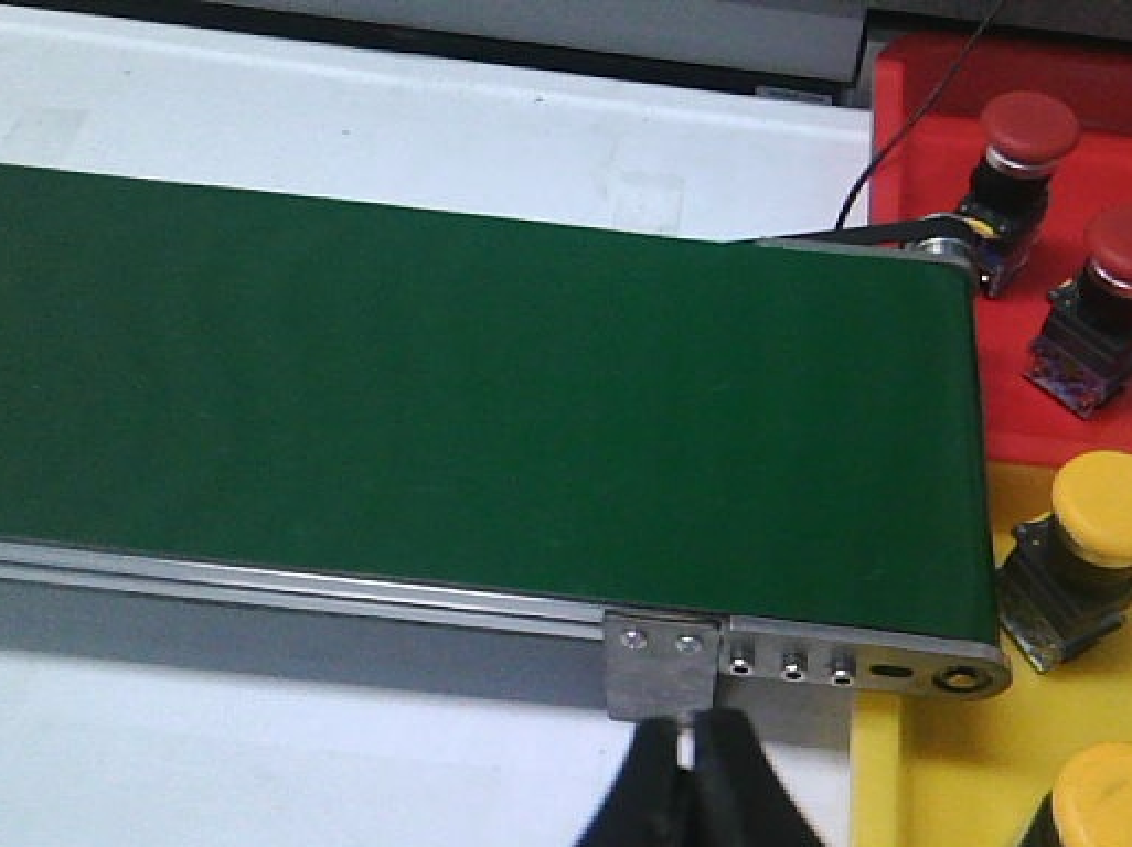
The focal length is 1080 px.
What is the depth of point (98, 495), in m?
0.310
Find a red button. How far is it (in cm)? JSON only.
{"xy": [1031, 126], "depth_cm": 41.6}
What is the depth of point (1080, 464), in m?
0.325
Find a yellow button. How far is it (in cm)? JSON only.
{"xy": [1128, 817], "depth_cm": 26.5}
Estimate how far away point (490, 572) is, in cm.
30.2
